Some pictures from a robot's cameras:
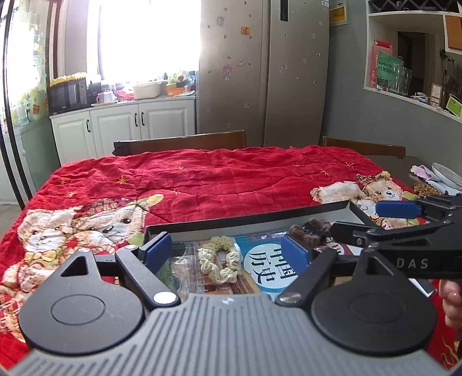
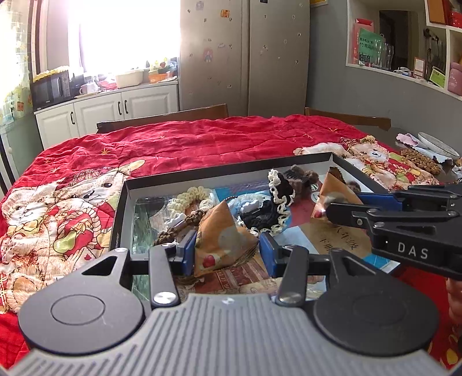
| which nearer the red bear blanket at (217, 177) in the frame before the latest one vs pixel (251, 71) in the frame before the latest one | The red bear blanket at (217, 177) in the frame before the latest one. |
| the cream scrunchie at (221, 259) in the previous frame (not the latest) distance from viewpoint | 25.1 cm. |
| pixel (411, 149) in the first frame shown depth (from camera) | 78.4 cm. |
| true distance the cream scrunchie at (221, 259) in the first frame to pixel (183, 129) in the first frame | 155.7 cm. |
